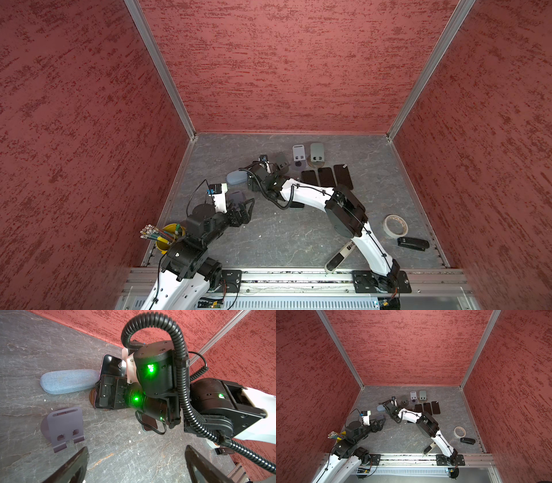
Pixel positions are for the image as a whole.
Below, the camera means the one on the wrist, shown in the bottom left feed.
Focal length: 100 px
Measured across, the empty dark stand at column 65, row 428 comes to 9.4 centimetres.
